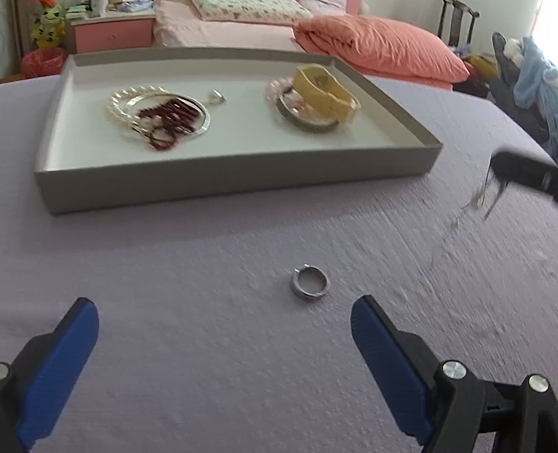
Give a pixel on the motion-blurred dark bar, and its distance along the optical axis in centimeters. column 498, row 168, 16.6 cm
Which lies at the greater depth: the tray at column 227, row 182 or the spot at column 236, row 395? The tray at column 227, row 182
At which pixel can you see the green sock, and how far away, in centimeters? I don't see any green sock in this image.
